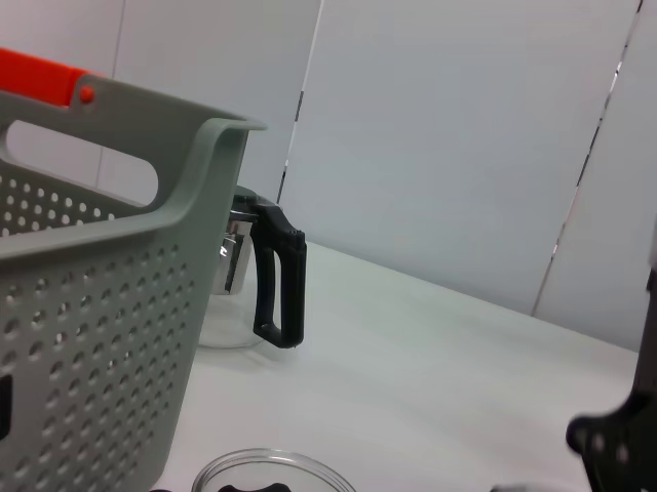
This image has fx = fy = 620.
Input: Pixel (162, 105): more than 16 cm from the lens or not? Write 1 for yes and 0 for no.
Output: 1
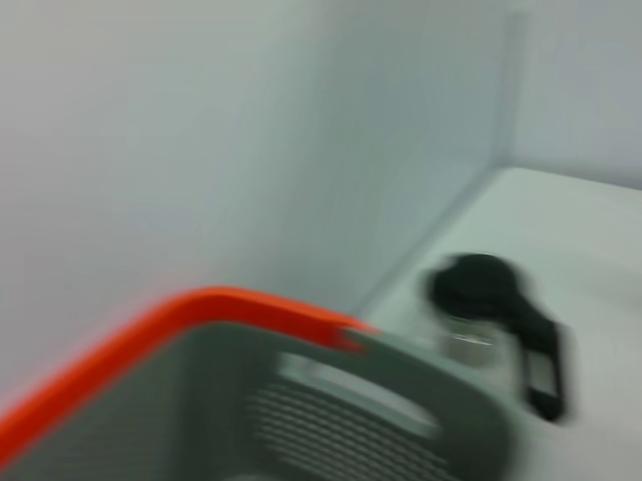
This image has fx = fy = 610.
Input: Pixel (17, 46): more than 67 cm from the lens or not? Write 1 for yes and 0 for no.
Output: 0
